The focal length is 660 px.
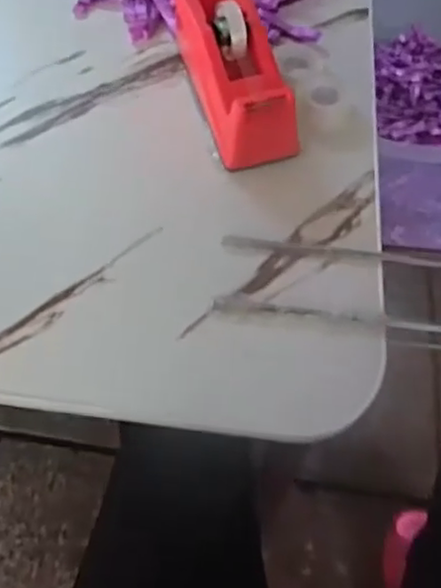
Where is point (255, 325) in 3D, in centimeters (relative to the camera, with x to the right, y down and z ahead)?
(2.3, 1.8, 45.2)

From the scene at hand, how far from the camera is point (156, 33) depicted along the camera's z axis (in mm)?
565

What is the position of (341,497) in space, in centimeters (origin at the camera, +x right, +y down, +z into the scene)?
(19.0, 31.4, 113.8)

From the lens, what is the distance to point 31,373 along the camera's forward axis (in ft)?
1.43

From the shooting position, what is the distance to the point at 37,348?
17.38 inches

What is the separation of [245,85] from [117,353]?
0.21m

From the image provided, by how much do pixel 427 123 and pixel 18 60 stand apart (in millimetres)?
637

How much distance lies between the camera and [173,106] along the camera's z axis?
53.0 cm

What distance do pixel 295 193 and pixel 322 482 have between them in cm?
74.3

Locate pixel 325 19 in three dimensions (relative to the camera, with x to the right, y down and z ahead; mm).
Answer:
(99, -256, 584)

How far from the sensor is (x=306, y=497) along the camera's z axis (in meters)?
1.13

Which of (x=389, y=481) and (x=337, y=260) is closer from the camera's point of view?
(x=337, y=260)

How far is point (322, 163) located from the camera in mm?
510

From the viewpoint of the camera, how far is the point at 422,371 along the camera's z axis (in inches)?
46.49

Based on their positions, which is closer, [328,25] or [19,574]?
[328,25]

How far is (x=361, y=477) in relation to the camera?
3.793 feet

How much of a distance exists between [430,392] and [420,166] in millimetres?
438

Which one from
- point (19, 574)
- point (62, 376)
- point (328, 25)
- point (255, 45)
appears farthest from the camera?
point (19, 574)

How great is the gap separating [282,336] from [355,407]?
6.2cm

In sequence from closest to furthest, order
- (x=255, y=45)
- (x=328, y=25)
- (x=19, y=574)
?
(x=255, y=45)
(x=328, y=25)
(x=19, y=574)

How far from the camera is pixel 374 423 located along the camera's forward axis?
3.853ft

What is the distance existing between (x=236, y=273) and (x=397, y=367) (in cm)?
79.1

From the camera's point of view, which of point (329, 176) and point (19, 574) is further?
point (19, 574)
